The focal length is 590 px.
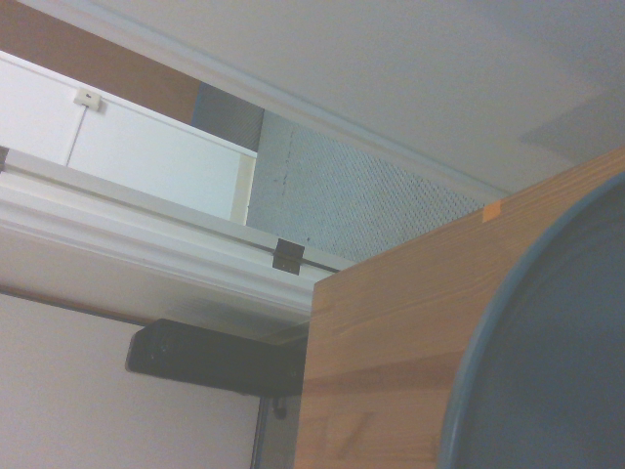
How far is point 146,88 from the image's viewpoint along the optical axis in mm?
5056

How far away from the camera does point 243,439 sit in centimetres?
266.9

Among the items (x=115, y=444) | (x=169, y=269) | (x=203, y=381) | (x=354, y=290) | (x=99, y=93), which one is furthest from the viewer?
(x=99, y=93)

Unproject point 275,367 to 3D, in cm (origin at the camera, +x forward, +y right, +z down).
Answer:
(220.3, -12.6, 46.8)

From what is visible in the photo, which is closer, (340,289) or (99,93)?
(340,289)

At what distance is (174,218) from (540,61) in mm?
1307

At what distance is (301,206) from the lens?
2.87 m

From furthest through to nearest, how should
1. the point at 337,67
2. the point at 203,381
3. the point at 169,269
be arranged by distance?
the point at 203,381
the point at 169,269
the point at 337,67

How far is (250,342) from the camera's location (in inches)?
85.73

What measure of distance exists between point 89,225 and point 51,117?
5.726 feet

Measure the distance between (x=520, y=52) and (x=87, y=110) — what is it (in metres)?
2.96

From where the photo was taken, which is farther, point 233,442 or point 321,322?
point 233,442

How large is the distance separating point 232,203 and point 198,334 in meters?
1.62

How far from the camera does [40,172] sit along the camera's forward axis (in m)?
1.70

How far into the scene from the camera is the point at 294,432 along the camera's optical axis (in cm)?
238.4

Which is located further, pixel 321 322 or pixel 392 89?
pixel 392 89

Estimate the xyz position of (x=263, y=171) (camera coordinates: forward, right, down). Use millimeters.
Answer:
(3506, -277, -423)

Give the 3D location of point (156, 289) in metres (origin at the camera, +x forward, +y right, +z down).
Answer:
(2.067, -0.534, 0.165)

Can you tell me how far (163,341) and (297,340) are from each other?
0.68 meters

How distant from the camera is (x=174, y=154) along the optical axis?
3.46m

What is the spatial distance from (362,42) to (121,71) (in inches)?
183.03

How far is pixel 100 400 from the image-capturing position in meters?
2.44

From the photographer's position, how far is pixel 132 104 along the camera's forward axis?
3418 mm
